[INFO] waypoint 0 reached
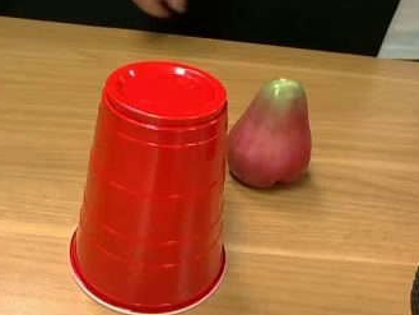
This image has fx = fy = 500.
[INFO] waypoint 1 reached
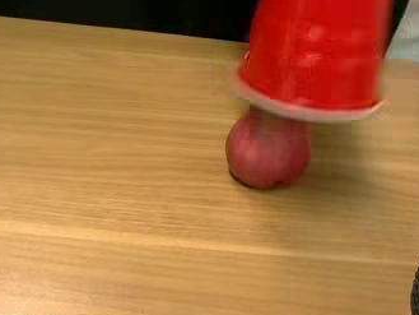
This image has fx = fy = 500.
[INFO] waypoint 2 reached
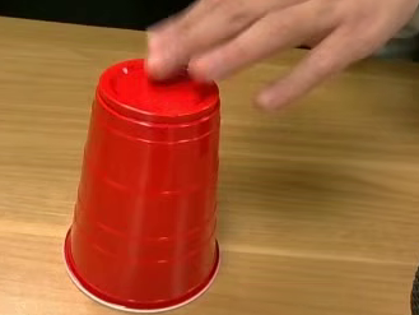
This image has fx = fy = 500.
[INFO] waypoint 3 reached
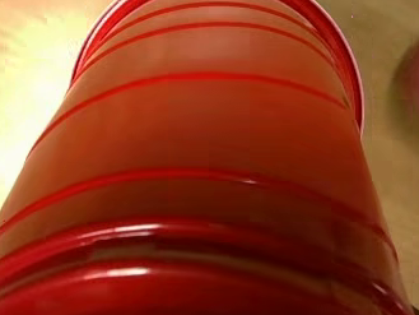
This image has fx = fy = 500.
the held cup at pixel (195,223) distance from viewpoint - 5.2 centimeters
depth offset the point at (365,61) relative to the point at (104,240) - 19.3 centimeters
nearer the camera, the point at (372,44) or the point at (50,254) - the point at (50,254)
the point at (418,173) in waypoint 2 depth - 42.3 centimeters
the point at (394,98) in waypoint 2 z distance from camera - 53.6 centimeters
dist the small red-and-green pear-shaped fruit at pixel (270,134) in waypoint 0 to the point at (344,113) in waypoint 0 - 17.3 centimeters
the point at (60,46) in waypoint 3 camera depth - 23.7 centimeters
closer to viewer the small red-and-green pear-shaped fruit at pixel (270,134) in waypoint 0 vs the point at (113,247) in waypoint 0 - the point at (113,247) in waypoint 0
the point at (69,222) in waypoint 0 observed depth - 31.6 centimeters
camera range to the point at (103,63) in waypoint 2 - 50.6 centimeters
